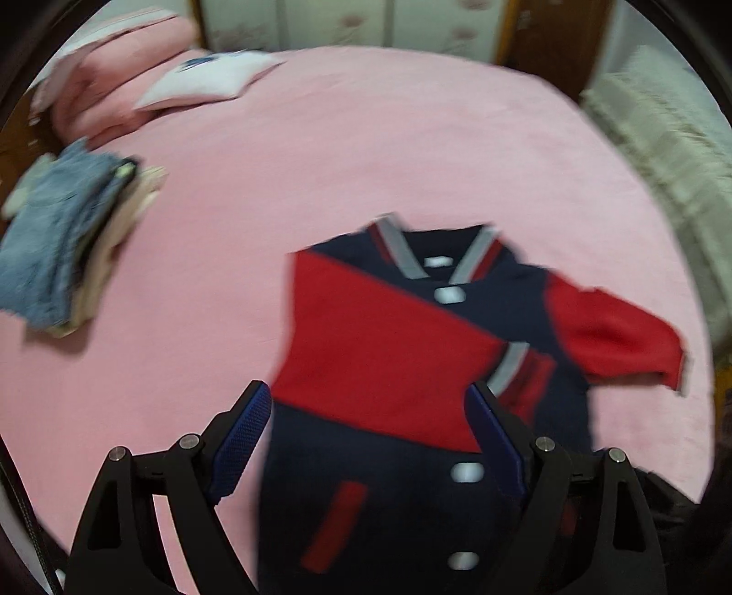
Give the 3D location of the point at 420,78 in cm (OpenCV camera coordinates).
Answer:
(15.5, -62.9, 57.0)

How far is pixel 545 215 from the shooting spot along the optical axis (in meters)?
0.31

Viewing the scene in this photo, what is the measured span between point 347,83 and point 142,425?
2.575 ft

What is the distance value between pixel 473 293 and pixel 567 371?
0.12m

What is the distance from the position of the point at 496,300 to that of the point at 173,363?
316 mm

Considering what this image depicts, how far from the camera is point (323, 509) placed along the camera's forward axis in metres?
0.17

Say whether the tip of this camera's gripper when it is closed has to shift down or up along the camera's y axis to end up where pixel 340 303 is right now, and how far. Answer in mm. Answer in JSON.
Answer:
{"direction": "up", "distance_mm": 39}

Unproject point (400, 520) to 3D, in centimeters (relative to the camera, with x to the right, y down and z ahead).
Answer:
(2.6, 15.1, 16.0)

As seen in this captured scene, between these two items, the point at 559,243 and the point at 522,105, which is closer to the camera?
the point at 559,243

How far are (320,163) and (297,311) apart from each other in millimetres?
240

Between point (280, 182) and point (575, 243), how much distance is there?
1.306 feet

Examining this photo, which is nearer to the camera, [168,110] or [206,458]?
[206,458]

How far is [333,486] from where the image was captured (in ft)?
0.57

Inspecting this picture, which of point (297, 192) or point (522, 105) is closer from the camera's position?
point (297, 192)

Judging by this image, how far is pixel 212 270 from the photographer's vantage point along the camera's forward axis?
270mm

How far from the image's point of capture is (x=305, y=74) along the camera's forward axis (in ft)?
2.03

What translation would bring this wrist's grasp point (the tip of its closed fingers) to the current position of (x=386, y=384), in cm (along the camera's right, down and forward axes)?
(1.7, 2.1, 7.4)

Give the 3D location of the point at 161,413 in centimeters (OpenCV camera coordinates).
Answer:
(-18.8, 9.6, 20.0)

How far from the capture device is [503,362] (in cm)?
21.4

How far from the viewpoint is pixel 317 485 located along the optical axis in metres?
0.17

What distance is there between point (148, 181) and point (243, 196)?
0.695 feet

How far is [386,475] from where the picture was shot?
6.99 inches

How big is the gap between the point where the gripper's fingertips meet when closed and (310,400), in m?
0.08

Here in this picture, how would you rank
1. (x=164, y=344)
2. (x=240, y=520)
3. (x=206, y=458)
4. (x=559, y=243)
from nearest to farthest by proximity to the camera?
1. (x=206, y=458)
2. (x=240, y=520)
3. (x=164, y=344)
4. (x=559, y=243)

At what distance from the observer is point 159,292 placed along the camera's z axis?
261 mm

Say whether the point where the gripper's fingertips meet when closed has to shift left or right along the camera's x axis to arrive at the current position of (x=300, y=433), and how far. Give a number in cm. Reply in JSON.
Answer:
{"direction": "left", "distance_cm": 4.7}

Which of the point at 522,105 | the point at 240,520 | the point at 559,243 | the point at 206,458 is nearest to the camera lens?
the point at 206,458
